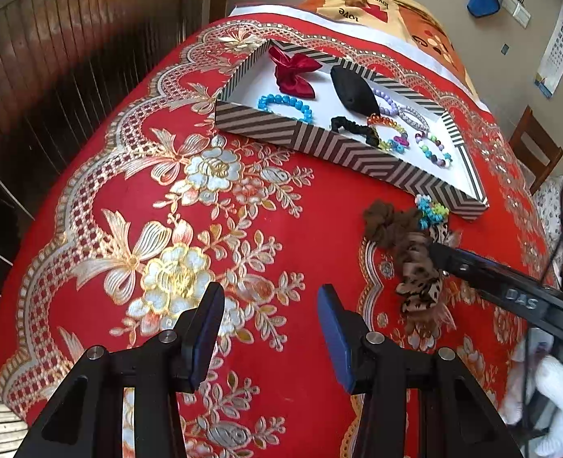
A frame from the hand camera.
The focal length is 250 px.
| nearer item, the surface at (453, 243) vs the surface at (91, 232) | the surface at (91, 232) |
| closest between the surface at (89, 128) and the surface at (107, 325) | the surface at (107, 325) |
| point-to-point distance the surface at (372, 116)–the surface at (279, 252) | 237 mm |
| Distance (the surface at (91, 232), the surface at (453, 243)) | 334 mm |
